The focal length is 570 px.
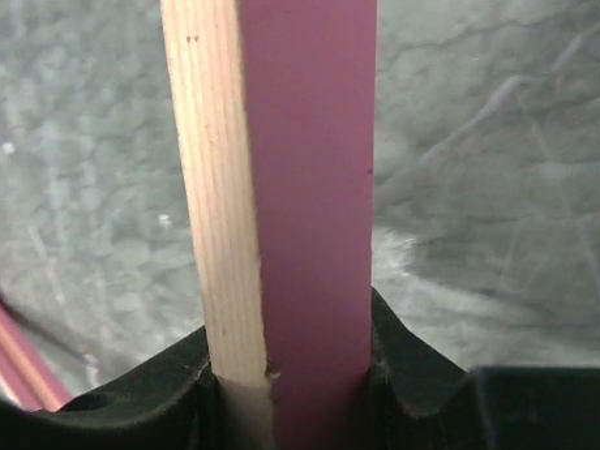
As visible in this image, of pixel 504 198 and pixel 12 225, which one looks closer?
pixel 504 198

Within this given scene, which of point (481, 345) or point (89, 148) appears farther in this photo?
point (89, 148)

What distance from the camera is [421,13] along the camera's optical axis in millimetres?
126

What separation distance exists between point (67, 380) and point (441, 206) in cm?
30.0

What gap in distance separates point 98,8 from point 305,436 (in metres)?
0.169

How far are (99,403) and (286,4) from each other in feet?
0.176

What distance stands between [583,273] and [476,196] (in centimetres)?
3.0

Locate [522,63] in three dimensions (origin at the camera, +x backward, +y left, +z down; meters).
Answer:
(-0.116, -0.047, -0.034)

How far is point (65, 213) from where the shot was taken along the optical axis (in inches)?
10.61

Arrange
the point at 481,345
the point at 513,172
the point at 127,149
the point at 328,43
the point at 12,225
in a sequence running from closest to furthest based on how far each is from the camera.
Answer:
the point at 328,43 < the point at 513,172 < the point at 481,345 < the point at 127,149 < the point at 12,225

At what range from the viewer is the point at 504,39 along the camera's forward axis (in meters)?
0.117

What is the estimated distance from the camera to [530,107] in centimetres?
11.9

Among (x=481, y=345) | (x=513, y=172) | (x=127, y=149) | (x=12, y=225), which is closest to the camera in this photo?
(x=513, y=172)

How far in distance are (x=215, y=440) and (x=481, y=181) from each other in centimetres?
8.5

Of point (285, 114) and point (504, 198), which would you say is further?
point (504, 198)

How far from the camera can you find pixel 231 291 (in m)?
0.076

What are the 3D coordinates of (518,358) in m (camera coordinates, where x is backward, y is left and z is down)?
(-0.146, -0.058, 0.035)

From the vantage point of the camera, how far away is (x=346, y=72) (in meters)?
0.067

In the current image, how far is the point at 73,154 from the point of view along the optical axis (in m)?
0.244

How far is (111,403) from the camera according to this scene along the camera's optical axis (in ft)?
0.237

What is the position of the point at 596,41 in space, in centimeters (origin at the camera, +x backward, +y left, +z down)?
(-10.6, -5.8, -3.6)

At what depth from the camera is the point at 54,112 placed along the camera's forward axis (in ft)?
0.790

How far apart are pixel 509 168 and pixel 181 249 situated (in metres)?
0.135
